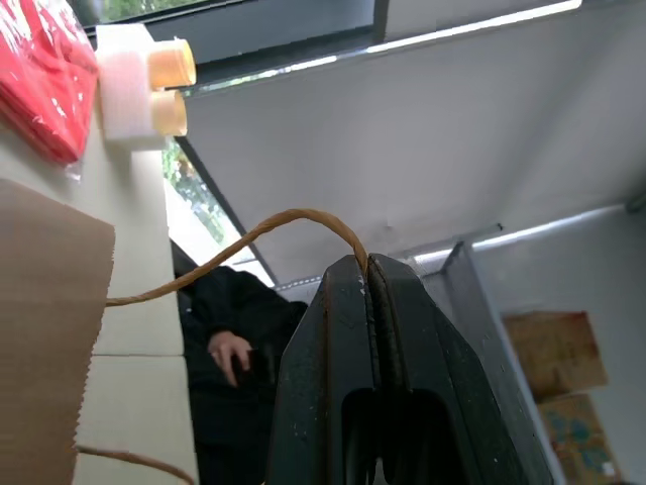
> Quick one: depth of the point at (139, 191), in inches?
23.1
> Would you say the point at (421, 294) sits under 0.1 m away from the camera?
yes
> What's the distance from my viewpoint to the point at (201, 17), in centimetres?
98.6
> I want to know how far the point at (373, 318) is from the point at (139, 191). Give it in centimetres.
59.2
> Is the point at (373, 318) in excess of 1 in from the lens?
yes
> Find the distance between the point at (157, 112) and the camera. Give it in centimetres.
52.5
